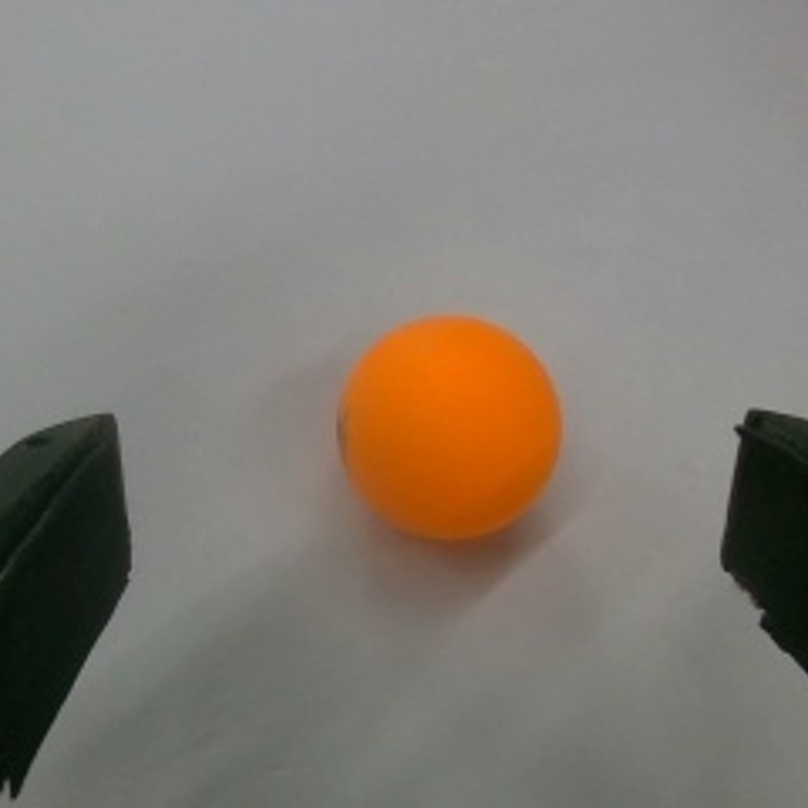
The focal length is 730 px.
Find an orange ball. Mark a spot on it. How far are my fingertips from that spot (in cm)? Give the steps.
Where the fingertips would meet: at (416, 452), depth ≈ 11.4 cm
Orange ball: at (449, 412), depth ≈ 11.8 cm
Forward = object depth - fingertip depth = 11.8 - 11.4 = 0.4 cm
Right of the fingertips ≈ 0.6 cm
Down from the fingertips ≈ -0.6 cm
Total distance = sqrt(forward^2 + right^2 + down^2) = sqrt(0.4^2 + 0.6^2 + (-0.6)^2) = 0.9 cm
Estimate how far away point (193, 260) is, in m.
0.178
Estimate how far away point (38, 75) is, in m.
0.208
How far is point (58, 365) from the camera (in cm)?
15.8
